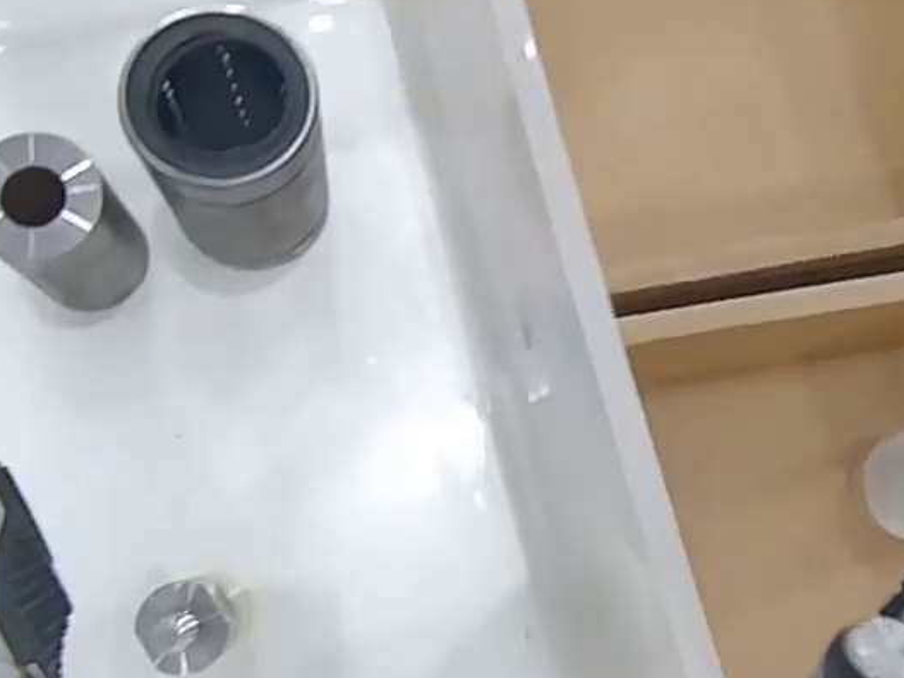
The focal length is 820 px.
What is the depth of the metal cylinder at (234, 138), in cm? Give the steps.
True span ≈ 4.8 cm
Endpoints: (158, 185), (317, 89)
Span in pixels = √((317 - 158)² + (185 - 89)²) = 186 px
Distance from the camera = focal length · true span / span in pixels = 820 · 4.8 / 186 = 21.2 cm
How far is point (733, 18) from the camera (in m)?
0.307
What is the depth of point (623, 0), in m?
0.303
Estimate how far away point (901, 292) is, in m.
0.228
